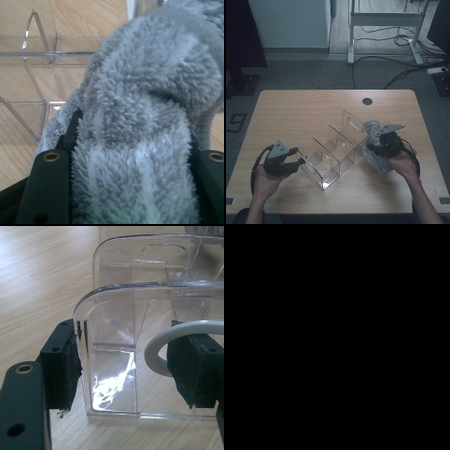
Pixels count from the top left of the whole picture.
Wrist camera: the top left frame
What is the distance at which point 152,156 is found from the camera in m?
0.07

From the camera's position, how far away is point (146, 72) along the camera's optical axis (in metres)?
0.07

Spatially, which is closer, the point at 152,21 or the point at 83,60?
the point at 152,21

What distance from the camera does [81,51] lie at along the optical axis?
24.8cm

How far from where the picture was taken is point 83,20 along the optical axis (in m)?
0.28

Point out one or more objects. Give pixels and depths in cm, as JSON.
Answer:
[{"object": "grey fluffy towel", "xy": [148, 121], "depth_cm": 6.8}]

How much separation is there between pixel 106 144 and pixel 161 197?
24 millimetres

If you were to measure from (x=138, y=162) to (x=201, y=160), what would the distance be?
0.02m

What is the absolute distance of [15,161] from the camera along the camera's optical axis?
18.3 cm

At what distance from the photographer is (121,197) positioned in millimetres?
63

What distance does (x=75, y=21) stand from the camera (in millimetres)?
274

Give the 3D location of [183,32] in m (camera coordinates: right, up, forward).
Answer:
(0.024, 0.026, 0.068)

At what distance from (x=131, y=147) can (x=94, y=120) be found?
0.60 inches

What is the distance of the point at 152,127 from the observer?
6.8 cm

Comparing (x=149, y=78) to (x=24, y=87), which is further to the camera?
(x=24, y=87)

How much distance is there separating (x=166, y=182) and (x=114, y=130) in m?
0.02

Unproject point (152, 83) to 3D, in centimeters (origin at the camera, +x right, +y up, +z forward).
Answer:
(1.3, 0.9, 6.8)

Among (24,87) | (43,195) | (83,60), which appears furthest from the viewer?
(83,60)
